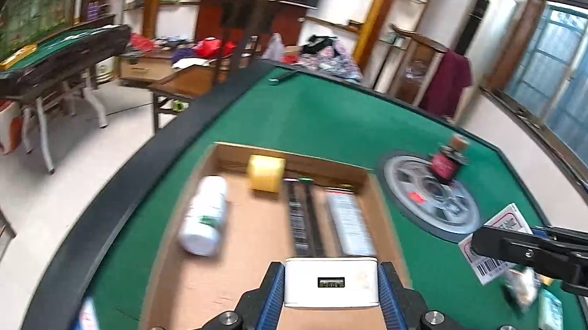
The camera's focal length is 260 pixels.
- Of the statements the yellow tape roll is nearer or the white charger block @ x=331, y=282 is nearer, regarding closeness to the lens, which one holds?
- the white charger block is nearer
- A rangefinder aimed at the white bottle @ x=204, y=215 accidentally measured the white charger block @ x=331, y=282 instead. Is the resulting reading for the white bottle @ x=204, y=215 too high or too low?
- too low
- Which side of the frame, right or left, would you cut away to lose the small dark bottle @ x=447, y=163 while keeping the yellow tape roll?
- right
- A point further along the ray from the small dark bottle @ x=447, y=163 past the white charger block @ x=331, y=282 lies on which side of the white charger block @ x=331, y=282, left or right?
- left
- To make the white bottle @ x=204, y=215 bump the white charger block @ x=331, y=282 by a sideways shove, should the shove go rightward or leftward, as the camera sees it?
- rightward
